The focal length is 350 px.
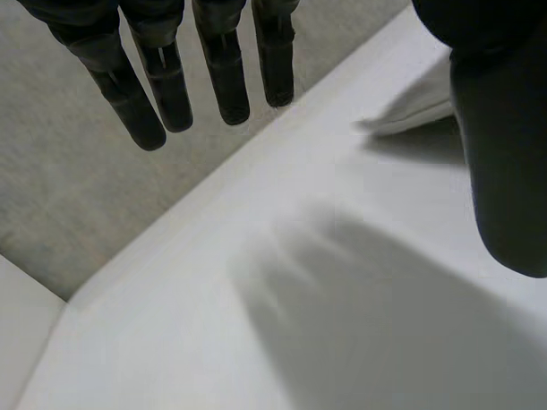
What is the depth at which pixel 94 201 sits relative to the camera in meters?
0.580

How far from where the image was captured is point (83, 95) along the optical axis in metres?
0.538

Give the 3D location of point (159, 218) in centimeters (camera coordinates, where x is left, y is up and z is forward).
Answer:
(19.5, -2.4, 60.5)

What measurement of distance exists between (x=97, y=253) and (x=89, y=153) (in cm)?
17.0

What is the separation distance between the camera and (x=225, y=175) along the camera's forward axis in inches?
21.83

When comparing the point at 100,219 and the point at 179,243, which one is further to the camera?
the point at 100,219

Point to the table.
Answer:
(260, 351)

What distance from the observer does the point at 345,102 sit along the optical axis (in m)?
0.464

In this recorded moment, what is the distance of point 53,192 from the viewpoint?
55.8 centimetres

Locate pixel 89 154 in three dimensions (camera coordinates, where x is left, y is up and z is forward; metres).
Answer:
(0.293, 0.080, 0.560)

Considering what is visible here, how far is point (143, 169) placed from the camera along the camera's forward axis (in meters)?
0.590

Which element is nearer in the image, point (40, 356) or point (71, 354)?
point (71, 354)

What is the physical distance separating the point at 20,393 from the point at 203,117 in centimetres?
44.4

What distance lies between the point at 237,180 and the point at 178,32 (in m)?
0.265

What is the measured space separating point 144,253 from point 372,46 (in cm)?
49.9

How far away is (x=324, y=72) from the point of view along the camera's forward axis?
639 mm

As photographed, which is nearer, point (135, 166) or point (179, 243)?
point (179, 243)

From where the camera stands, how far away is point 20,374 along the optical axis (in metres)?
0.403
